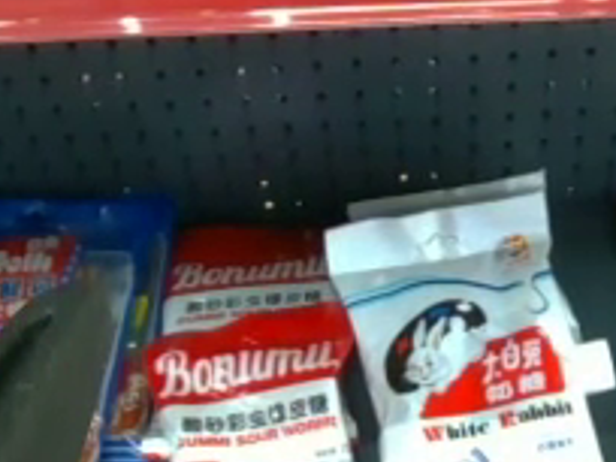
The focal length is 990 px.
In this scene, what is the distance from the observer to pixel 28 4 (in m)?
0.232

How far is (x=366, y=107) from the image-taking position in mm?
648

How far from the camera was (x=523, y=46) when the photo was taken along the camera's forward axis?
0.614 metres

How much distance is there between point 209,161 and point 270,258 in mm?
77

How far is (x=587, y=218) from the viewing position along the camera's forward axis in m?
0.680

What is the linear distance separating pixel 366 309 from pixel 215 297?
0.356ft

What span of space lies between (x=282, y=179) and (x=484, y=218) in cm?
15.2

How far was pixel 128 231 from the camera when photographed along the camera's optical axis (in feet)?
2.229

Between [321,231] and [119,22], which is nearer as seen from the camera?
[119,22]

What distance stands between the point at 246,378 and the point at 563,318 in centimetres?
18.9

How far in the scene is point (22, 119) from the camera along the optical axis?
26.27 inches

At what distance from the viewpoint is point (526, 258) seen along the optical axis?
0.605 meters

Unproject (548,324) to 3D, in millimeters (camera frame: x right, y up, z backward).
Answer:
(141, -55, -572)

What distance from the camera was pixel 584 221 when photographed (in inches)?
26.69

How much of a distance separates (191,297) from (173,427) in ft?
0.365

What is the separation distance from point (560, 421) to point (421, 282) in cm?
11.8

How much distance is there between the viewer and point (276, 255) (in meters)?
0.674

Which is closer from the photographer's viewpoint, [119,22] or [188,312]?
[119,22]

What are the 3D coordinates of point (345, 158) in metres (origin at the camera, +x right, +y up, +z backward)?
(0.026, 0.047, -0.679)

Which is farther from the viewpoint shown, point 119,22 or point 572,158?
point 572,158

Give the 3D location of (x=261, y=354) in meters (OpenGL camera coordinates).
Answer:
(-0.027, -0.073, -0.579)
